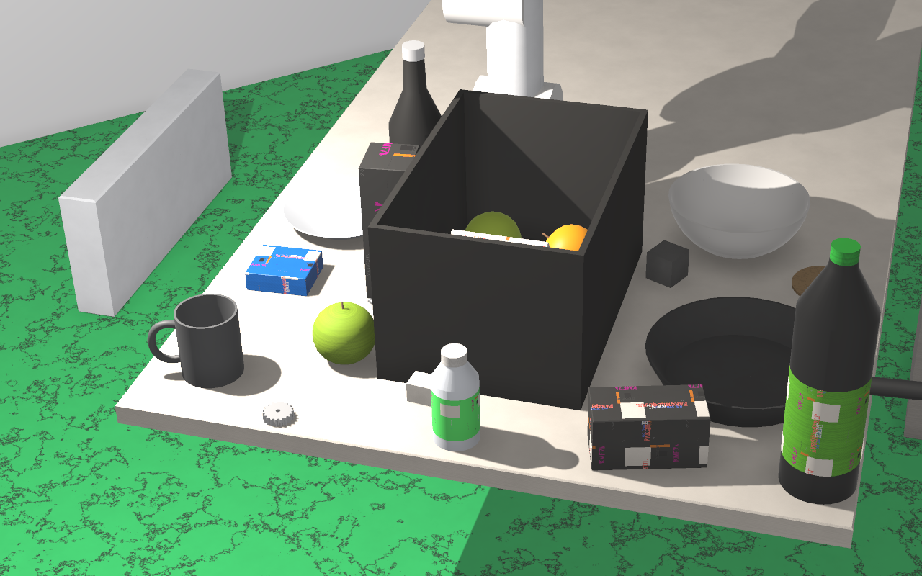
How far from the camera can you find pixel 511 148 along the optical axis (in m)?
2.250

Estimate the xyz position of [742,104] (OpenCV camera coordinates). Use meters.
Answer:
(0.457, -0.299, 2.665)

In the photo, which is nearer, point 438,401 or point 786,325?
point 438,401

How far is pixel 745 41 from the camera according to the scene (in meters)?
2.870

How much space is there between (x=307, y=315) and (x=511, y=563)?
89.1 centimetres

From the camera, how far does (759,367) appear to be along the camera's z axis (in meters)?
2.041

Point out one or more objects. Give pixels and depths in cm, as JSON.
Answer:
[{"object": "box", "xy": [648, 427], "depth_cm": 185.2}, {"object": "gear", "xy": [278, 414], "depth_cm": 197.3}]

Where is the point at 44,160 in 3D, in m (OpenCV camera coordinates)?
(-1.066, -0.325, 4.194)

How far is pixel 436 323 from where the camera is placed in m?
1.975

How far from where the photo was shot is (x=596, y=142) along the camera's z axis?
220.6cm

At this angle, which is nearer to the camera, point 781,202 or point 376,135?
point 781,202

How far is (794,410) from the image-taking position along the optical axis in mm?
1786

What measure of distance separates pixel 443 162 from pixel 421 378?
0.328 metres

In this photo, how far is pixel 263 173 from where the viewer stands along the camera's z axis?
4.112 metres

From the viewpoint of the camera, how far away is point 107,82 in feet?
14.202

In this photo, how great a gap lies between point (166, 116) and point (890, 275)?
1671mm

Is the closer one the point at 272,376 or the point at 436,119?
the point at 272,376

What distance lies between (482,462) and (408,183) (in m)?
0.369
